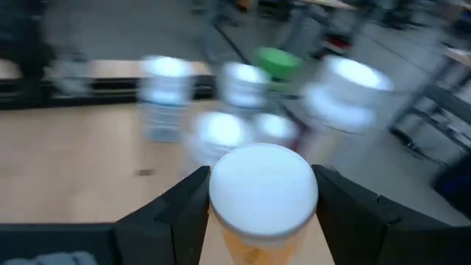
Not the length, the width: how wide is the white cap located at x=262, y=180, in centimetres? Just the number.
4.2
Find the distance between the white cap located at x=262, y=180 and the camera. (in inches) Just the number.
3.8
